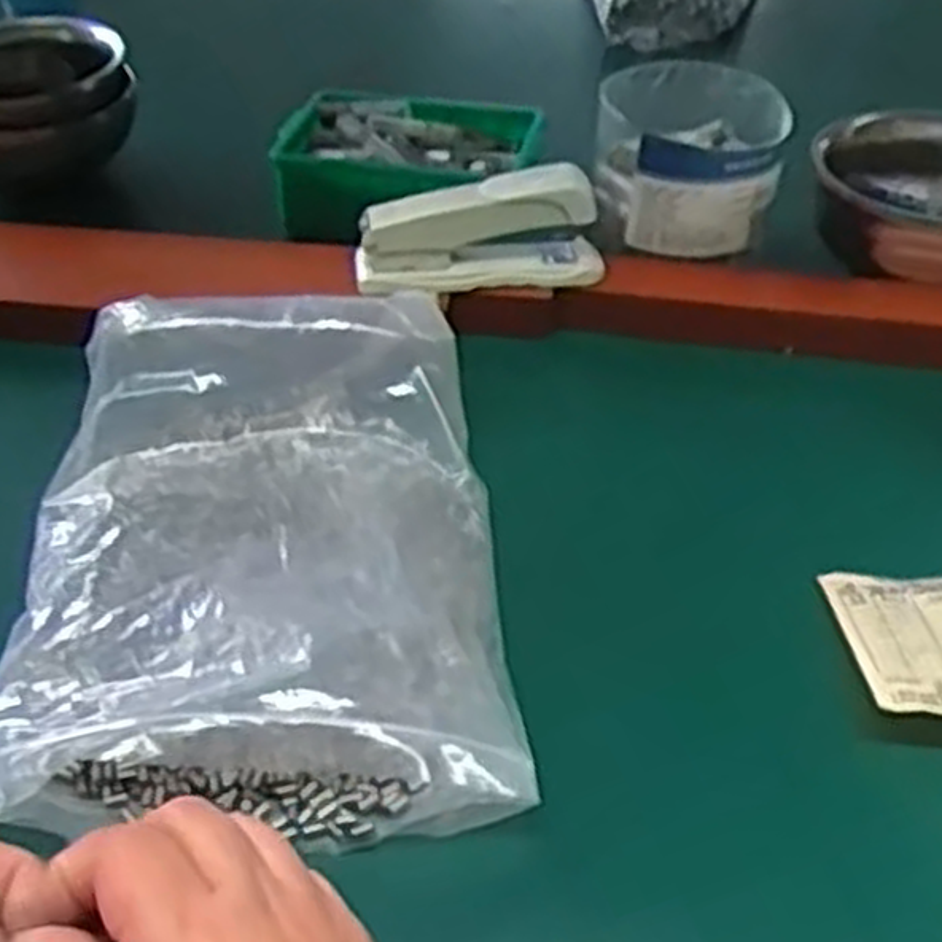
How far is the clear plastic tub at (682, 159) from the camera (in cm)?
68.2
